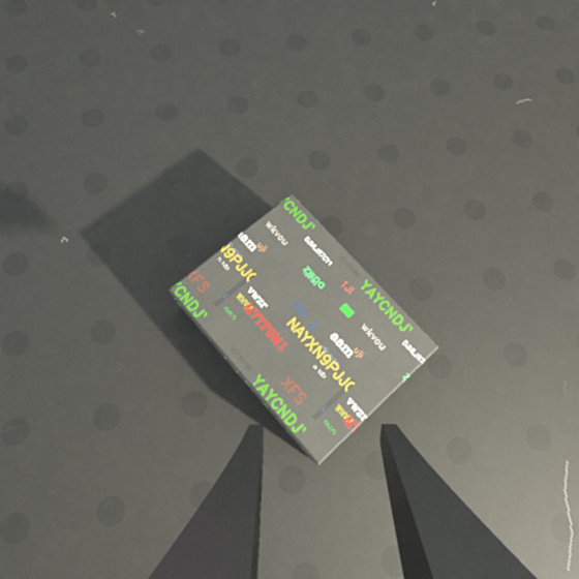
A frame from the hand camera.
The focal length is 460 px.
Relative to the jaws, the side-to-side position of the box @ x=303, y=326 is 0.003 m to the left.
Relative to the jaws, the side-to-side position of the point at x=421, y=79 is 0.068 m to the right.
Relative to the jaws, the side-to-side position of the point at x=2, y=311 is 0.143 m to the left.
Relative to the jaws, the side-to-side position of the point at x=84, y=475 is 0.098 m to the left.
